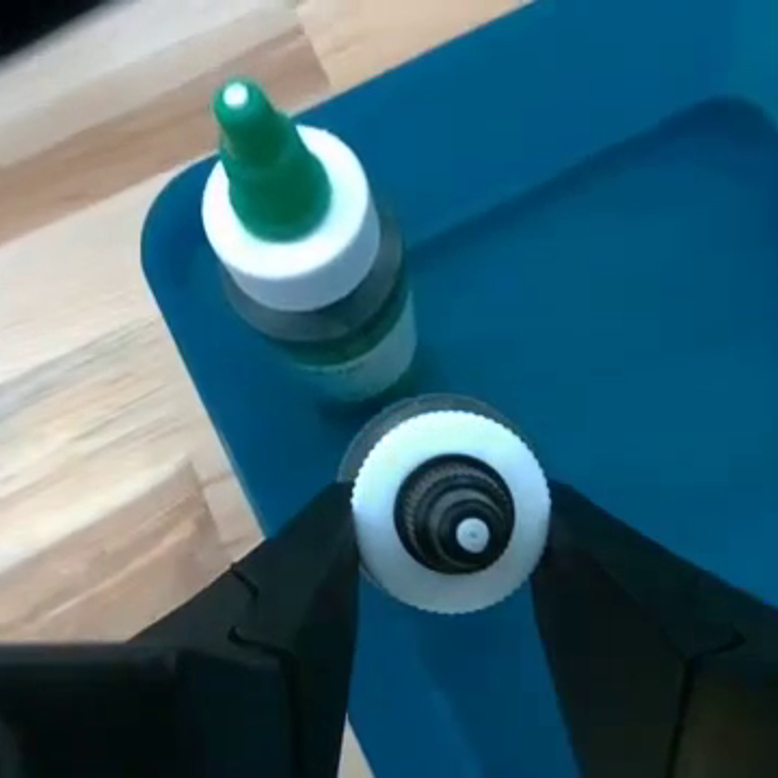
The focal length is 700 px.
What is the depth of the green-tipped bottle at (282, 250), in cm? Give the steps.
True size ≈ 2.6 cm
Opposite edges: (227, 280), (372, 203)
Apparent size = √((372 - 227)² + (280 - 203)²) = 164 px
Distance = focal length × true size / apparent size = 700 × 2.6 / 164 = 11.1 cm
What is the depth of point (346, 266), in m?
0.112
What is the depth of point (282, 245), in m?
0.108
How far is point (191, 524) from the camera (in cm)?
20.0
